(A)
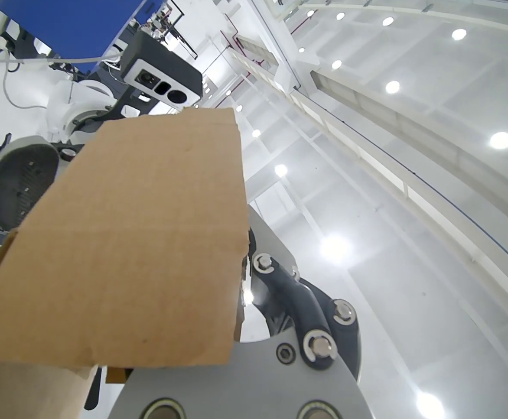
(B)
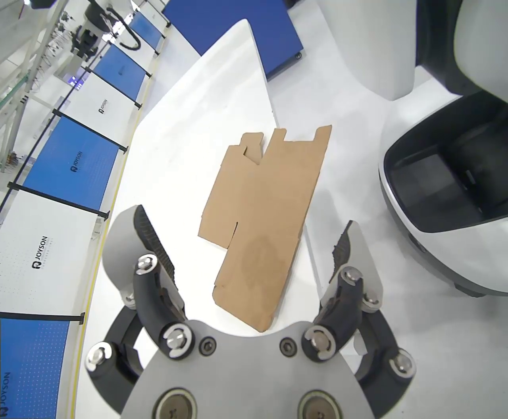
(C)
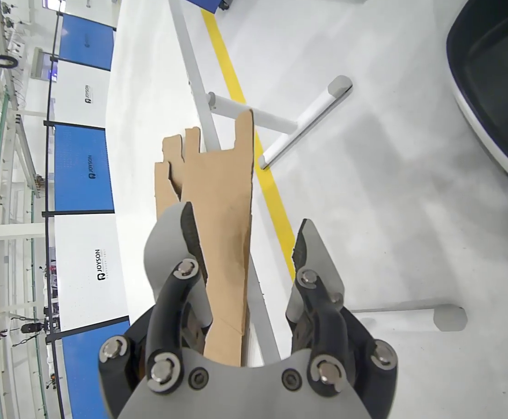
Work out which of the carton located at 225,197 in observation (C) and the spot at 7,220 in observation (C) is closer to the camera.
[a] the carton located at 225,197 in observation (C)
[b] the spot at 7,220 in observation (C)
a
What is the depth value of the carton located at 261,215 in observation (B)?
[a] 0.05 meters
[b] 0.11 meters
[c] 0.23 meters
c
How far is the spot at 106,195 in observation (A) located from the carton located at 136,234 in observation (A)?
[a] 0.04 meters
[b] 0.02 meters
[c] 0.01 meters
b
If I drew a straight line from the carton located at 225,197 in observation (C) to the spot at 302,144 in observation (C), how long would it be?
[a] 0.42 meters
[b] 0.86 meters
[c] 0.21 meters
b
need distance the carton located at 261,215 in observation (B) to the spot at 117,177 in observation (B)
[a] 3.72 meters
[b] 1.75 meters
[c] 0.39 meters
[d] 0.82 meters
a
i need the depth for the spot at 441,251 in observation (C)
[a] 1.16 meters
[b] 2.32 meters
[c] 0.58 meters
c
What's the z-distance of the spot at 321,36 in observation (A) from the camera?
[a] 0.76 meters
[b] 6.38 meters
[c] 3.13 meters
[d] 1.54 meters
b
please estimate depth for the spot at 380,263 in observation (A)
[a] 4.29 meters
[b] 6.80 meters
a
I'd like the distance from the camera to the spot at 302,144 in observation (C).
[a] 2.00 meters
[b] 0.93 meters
b
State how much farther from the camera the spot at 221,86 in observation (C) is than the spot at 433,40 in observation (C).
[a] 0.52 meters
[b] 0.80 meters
b
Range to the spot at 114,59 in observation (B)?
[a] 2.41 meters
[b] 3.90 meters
b
